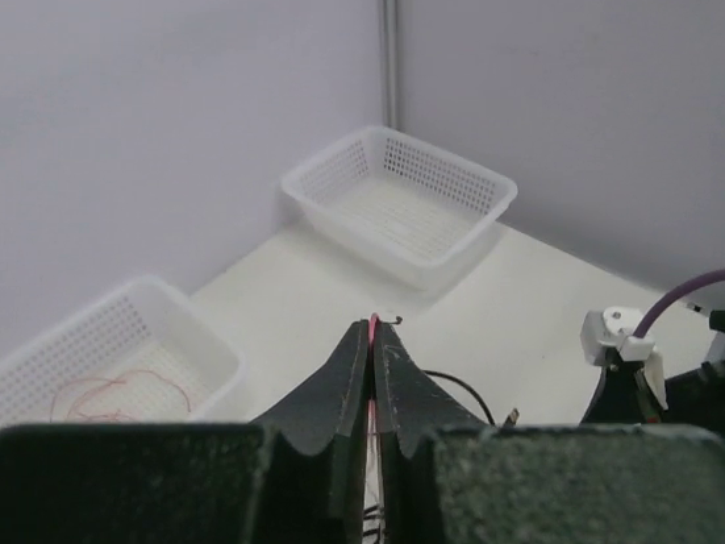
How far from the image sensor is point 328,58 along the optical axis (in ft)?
2.866

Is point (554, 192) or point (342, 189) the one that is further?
point (342, 189)

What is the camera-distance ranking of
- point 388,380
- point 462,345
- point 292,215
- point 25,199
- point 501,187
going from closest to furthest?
point 388,380 → point 25,199 → point 462,345 → point 501,187 → point 292,215

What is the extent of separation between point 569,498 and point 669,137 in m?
0.853

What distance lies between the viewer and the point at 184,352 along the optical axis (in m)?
0.768

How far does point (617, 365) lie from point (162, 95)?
24.43 inches

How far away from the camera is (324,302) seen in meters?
0.848

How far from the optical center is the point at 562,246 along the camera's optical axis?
962 mm

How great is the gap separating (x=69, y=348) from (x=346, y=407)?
2.478 feet

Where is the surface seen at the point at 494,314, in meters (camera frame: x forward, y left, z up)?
(0.811, -0.204, -0.068)

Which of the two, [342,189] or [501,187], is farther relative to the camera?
[342,189]

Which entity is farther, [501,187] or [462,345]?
[501,187]

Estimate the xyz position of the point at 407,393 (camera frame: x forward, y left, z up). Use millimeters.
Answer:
(91, -7, -22)

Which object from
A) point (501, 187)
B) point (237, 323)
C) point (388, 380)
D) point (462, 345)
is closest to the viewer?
point (388, 380)

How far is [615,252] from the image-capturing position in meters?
0.904

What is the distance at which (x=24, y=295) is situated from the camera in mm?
652

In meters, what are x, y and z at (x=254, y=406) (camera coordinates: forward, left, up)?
(0.720, 0.156, -0.190)

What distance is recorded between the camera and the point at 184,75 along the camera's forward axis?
68.6 centimetres

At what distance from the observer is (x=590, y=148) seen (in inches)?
32.57

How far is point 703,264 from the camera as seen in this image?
80.6 centimetres

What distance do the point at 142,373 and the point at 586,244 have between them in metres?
0.786

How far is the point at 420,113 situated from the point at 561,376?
1.899ft

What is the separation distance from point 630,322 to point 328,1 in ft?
2.263
